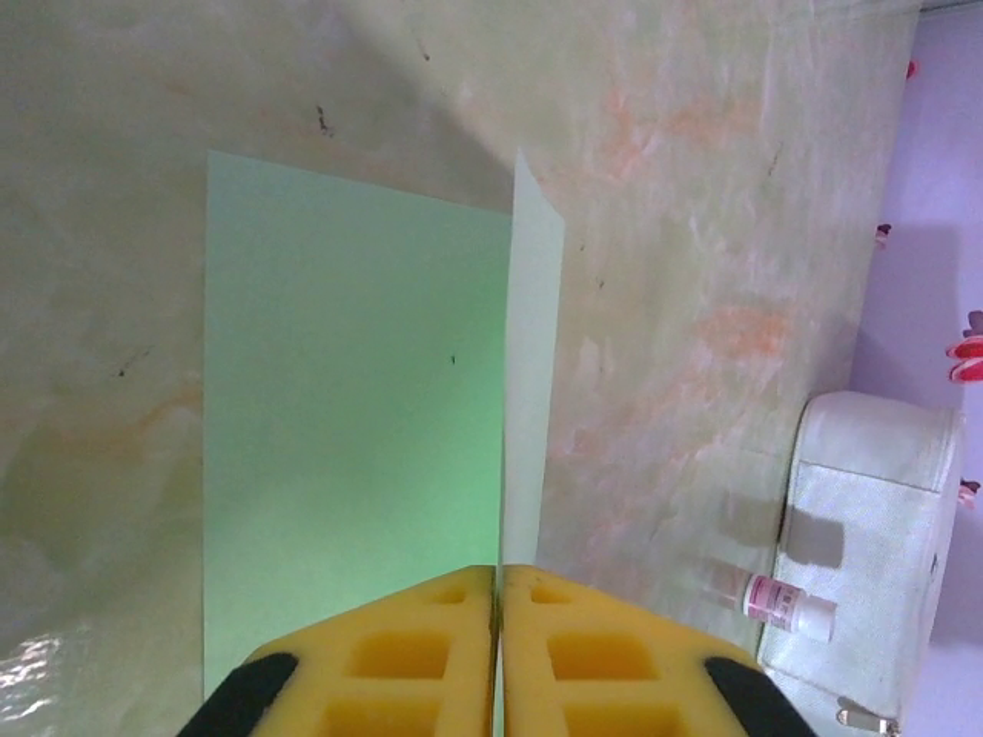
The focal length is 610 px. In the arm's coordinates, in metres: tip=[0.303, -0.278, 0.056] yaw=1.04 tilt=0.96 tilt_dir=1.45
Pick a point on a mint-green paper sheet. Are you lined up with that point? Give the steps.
Mint-green paper sheet: pixel (357, 295)
Going straight down, the gripper lands at: (332, 493)
Error right in the picture: about 0.007 m
Error up in the picture: about 0.040 m
Picture right, in the arm's axes = (cos(yaw), sin(yaw)) = (cos(1.04), sin(1.04)) = (0.506, 0.862)
Picture up, in the arm's axes = (-sin(yaw), cos(yaw)) = (-0.862, 0.506)
Move = error right * picture right + error up * picture up = 0.007 * (0.506, 0.862) + 0.040 * (-0.862, 0.506) = (-0.031, 0.026) m
Goal = tip + move = (0.303, -0.278) + (-0.031, 0.026) = (0.272, -0.252) m
Distance to move = sqrt((-0.031)^2 + 0.026^2) = 0.040 m
Lined up (within 0.02 m)? 0.040 >= 0.02, so no
